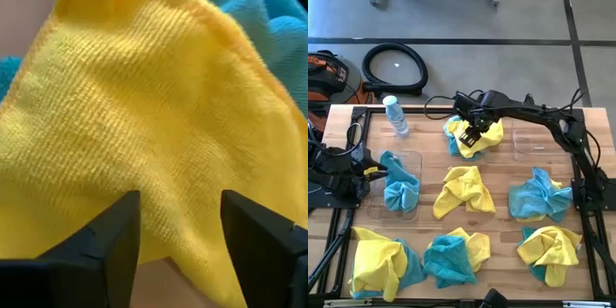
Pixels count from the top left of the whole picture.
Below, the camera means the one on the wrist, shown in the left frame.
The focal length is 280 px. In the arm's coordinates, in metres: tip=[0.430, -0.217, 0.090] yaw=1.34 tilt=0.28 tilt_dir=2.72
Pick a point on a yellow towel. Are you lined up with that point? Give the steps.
Yellow towel: pixel (153, 121)
Going straight down, the gripper lands at: (180, 195)
Gap right in the picture ≈ -0.012 m
Gap up in the picture ≈ 0.032 m
Picture right, in the arm's axes = (cos(yaw), sin(yaw)) = (cos(1.34), sin(1.34)) = (0.229, 0.973)
Picture up, in the arm's axes = (-sin(yaw), cos(yaw)) = (-0.973, 0.229)
Move = gap right · picture right + gap up · picture up = -0.012 · (0.229, 0.973) + 0.032 · (-0.973, 0.229) = (-0.034, -0.004) m
Goal = tip + move = (0.430, -0.217) + (-0.034, -0.004) = (0.396, -0.221) m
Distance to move = √((-0.034)² + (-0.004)²) = 0.034 m
Lined up (within 0.02 m)? 0.034 ≥ 0.02, so no
